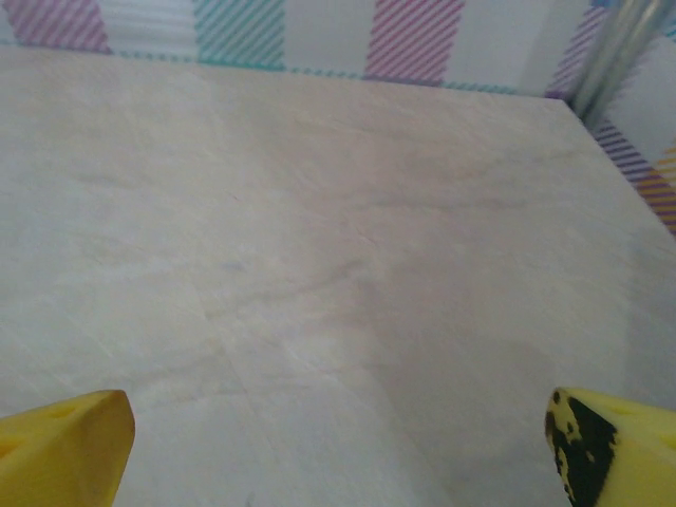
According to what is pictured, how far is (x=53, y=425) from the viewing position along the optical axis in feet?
0.24

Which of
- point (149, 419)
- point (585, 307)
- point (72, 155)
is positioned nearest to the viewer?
point (149, 419)

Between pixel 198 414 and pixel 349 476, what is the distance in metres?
0.07

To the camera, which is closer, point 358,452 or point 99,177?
point 358,452

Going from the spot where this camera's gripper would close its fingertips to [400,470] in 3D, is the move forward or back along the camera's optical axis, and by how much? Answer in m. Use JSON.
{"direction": "forward", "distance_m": 0.081}

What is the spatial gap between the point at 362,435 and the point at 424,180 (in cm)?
20.0

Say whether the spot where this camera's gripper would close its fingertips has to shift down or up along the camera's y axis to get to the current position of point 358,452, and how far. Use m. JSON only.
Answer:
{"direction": "down", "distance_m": 0.050}

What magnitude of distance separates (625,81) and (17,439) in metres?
0.58

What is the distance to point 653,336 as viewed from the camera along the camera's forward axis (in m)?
0.24

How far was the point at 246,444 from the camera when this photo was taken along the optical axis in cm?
17.4

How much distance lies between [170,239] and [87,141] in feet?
0.40

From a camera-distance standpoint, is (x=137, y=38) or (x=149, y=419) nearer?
(x=149, y=419)

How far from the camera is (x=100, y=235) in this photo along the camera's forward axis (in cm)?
23.8

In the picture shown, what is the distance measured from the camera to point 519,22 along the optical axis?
0.42 meters

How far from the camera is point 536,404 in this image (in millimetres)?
203

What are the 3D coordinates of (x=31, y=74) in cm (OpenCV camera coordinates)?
(-26.2, -15.2, 34.6)

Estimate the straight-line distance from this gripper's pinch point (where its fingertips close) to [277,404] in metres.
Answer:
0.10

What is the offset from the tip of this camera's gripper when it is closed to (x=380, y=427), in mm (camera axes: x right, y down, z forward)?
(18, 43, 92)

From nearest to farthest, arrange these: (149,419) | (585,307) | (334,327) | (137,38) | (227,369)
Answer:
(149,419)
(227,369)
(334,327)
(585,307)
(137,38)

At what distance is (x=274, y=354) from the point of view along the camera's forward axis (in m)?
0.20

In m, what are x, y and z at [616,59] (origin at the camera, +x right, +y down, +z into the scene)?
(0.307, -0.215, 0.454)

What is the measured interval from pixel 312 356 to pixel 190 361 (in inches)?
2.28

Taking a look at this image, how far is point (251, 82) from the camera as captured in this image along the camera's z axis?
0.39 metres

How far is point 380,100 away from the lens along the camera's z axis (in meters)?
0.40

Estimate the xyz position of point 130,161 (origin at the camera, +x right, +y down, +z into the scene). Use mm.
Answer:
(-146, -64, 287)

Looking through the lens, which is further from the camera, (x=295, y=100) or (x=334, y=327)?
(x=295, y=100)

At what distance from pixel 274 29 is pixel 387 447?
0.39 metres
